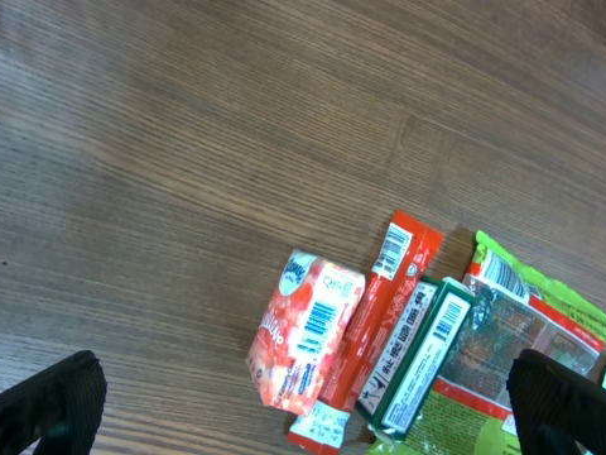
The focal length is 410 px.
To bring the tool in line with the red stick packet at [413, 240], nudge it right.
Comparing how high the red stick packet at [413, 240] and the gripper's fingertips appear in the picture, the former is higher.
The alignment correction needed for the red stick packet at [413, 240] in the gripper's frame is 6.5 cm to the right and 4.6 cm down.
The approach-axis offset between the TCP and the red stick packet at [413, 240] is 15.4 cm.
